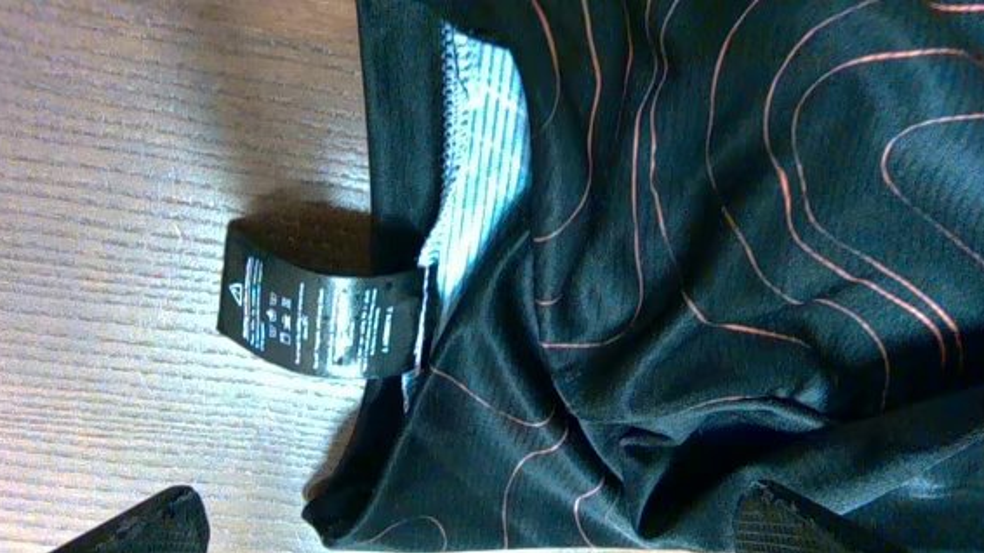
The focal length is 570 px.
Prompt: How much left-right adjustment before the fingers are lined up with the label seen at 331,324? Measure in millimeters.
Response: left: 31 mm

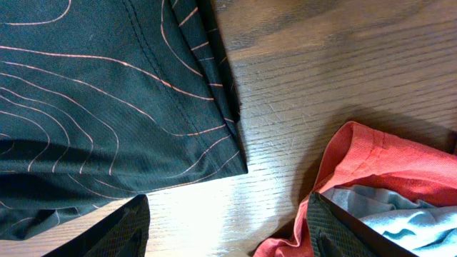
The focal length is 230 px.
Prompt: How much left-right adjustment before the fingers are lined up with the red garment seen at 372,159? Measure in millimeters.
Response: right: 85 mm

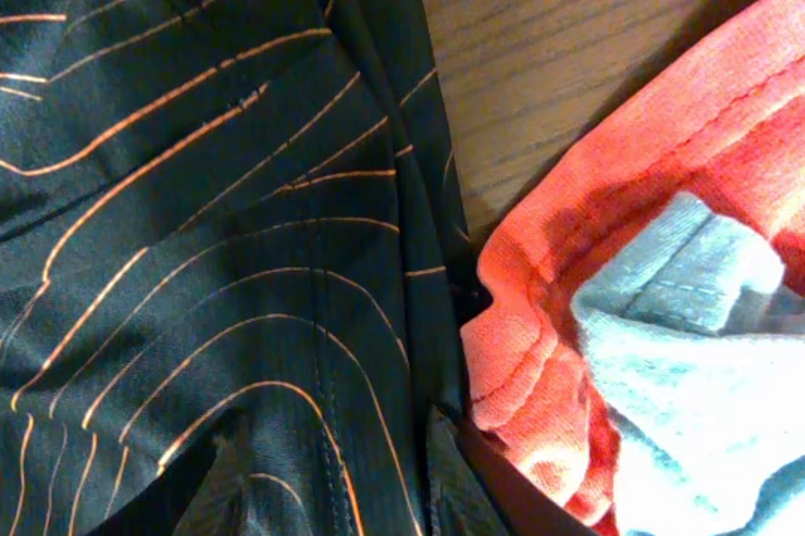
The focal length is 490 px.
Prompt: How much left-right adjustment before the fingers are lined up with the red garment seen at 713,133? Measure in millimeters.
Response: right: 69 mm

